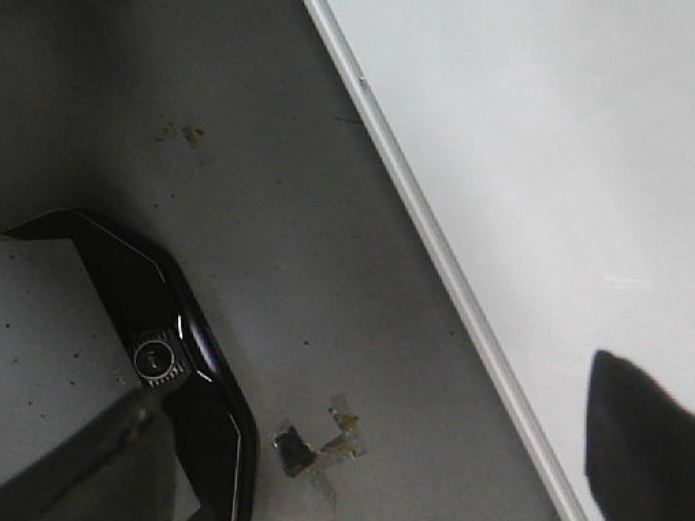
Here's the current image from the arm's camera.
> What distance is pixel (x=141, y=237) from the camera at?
roughly 103.2 cm
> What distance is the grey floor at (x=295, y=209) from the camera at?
roughly 109.1 cm
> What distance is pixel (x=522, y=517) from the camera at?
roughly 104.0 cm
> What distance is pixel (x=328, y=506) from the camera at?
roughly 101.8 cm
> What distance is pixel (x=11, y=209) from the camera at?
roughly 103.7 cm
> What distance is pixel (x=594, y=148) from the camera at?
roughly 32.8 cm
